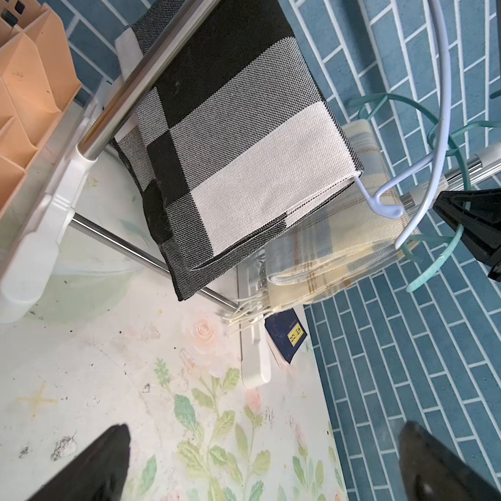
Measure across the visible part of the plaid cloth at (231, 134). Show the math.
Physical size ≈ 23.2 cm
Edge pixels: (137, 183), (319, 90)
Apparent size = sqrt((319 - 137)^2 + (183 - 90)^2) = 204 px
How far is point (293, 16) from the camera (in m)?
0.42
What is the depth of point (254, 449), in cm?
46.0
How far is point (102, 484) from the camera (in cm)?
7.6
